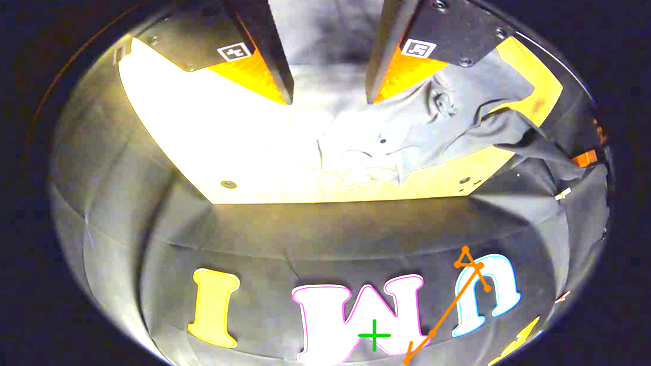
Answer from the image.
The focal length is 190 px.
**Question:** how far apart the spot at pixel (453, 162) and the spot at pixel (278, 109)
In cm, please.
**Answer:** About 51.8 centimetres.

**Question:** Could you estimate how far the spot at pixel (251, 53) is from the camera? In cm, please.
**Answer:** About 6.3 centimetres.

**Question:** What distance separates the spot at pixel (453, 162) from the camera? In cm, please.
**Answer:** About 48.7 centimetres.

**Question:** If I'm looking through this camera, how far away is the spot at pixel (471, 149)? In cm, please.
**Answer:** About 39.7 centimetres.

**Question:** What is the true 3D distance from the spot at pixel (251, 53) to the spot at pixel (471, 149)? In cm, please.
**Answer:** About 54.9 centimetres.

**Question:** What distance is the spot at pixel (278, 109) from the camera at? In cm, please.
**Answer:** About 30.7 centimetres.

